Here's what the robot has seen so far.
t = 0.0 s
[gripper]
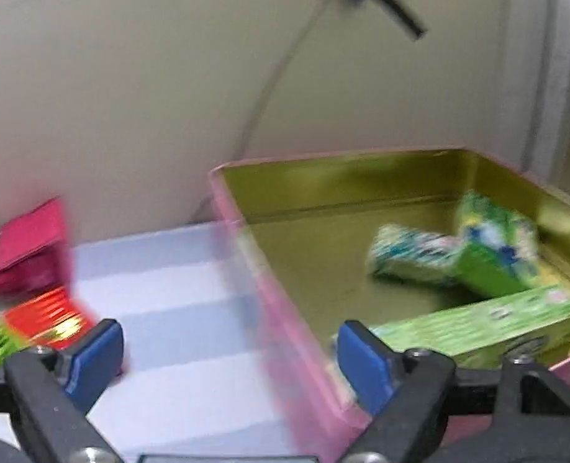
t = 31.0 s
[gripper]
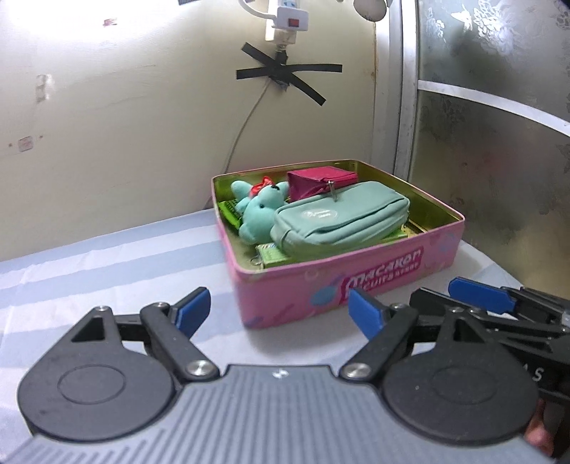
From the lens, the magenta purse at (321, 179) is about 35.1 centimeters away.
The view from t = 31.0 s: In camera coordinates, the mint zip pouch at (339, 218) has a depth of 29.7 centimeters.
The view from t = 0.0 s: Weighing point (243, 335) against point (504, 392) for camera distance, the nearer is point (504, 392).
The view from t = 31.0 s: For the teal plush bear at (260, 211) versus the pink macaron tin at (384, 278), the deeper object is the teal plush bear.
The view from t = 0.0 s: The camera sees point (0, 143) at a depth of 33.7 centimeters.
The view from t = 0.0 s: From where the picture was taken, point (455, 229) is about 45.5 centimeters away.
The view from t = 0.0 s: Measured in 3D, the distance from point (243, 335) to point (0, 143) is 26.2 centimeters.
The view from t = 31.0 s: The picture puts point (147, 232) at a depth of 42.5 centimeters.
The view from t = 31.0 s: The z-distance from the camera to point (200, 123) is 42.2 centimeters.
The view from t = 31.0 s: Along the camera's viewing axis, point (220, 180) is 45.2 centimeters out.
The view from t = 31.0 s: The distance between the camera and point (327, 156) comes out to 56.1 centimeters.
